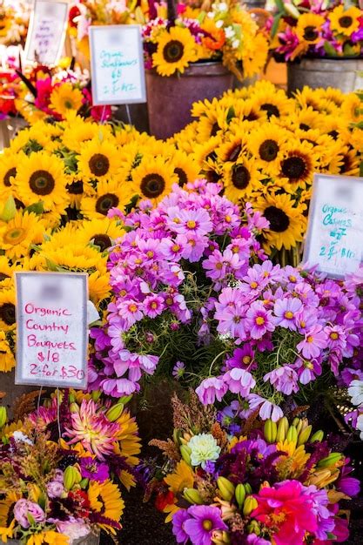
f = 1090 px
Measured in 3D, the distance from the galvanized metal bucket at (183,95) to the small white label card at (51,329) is 4 feet.
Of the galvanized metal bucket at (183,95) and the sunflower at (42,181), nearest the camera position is the sunflower.
